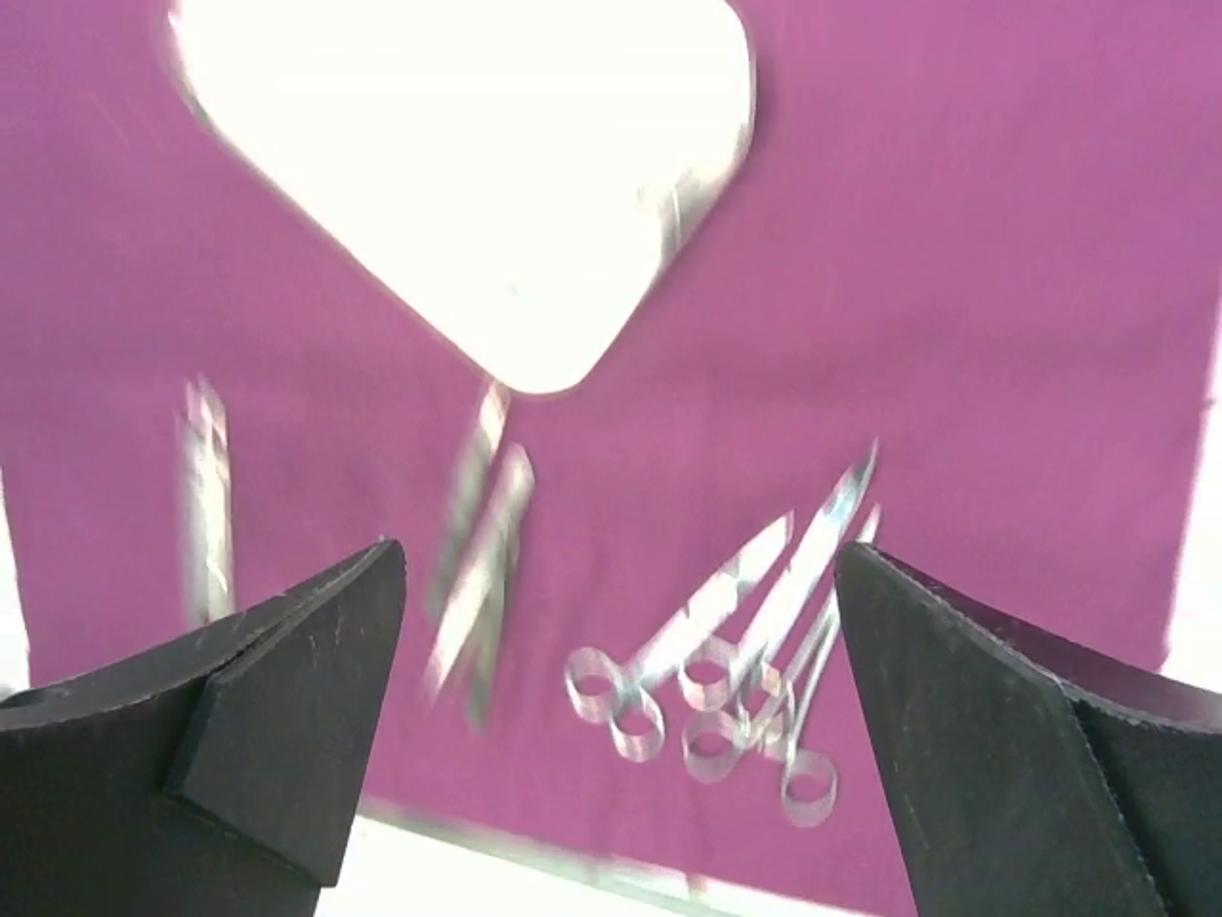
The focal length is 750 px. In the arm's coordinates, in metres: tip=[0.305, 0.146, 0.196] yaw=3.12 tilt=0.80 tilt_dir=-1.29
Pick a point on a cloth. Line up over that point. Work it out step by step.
Cloth: pixel (957, 258)
Spot straight below the gripper: (743, 464)
Gap right in the picture ≈ 0.079 m
Gap up in the picture ≈ 0.081 m
Picture right, in the arm's axes = (cos(yaw), sin(yaw)) = (cos(3.12), sin(3.12)) = (-1.000, 0.022)
Picture up, in the arm's axes = (-sin(yaw), cos(yaw)) = (-0.022, -1.000)
Move = gap right * picture right + gap up * picture up = 0.079 * (-1.000, 0.022) + 0.081 * (-0.022, -1.000) = (-0.081, -0.079) m
New position = tip + move = (0.305, 0.146) + (-0.081, -0.079) = (0.224, 0.067) m
Length of the move = sqrt((-0.081)^2 + (-0.079)^2) = 0.113 m
Lined up before moving (within 0.02 m)? 0.113 >= 0.02, so no
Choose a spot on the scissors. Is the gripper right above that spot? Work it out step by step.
Scissors: pixel (631, 682)
Spot straight below the gripper: (743, 464)
Gap right in the picture ≈ -0.051 m
Gap up in the picture ≈ -0.106 m
Picture right, in the arm's axes = (cos(yaw), sin(yaw)) = (cos(3.12), sin(3.12)) = (-1.000, 0.022)
Picture up, in the arm's axes = (-sin(yaw), cos(yaw)) = (-0.022, -1.000)
Move = gap right * picture right + gap up * picture up = -0.051 * (-1.000, 0.022) + (-0.106) * (-0.022, -1.000) = (0.053, 0.105) m
New position = tip + move = (0.305, 0.146) + (0.053, 0.105) = (0.358, 0.251) m
Length of the move = sqrt(0.053^2 + 0.105^2) = 0.118 m
Lined up (within 0.02 m)? 0.118 >= 0.02, so no
